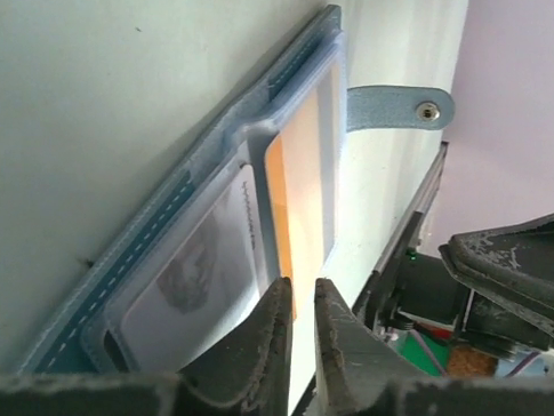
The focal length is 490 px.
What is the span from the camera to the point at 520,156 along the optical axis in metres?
0.69

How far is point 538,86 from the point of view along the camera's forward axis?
644mm

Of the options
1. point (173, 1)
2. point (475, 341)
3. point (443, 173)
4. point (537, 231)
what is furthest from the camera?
point (443, 173)

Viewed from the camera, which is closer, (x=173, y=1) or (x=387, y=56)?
(x=173, y=1)

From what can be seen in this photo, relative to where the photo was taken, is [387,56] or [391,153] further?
[391,153]

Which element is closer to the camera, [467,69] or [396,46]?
[396,46]

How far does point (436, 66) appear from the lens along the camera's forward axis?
18.42 inches

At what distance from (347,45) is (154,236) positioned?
5.49 inches

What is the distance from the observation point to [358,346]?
0.290ft

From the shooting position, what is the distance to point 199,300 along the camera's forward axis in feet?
0.41

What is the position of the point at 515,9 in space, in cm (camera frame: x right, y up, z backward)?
(30.7, 25.5, -62.0)

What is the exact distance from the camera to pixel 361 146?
0.27m

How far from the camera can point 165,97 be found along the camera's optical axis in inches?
4.28

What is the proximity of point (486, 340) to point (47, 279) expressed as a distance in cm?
42.0

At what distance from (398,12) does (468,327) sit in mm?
288

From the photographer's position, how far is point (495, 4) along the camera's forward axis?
62.8 cm

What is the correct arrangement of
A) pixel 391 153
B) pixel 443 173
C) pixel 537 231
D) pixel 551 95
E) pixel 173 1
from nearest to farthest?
pixel 173 1
pixel 537 231
pixel 391 153
pixel 551 95
pixel 443 173

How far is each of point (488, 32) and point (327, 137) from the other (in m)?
0.57

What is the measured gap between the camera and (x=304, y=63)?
16.0cm

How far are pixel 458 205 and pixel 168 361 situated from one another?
72.0cm

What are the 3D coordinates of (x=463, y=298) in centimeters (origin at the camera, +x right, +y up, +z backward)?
(17.6, -8.6, -45.0)

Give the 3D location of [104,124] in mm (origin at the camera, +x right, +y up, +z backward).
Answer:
(-32, 16, -94)

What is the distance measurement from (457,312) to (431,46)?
0.24m
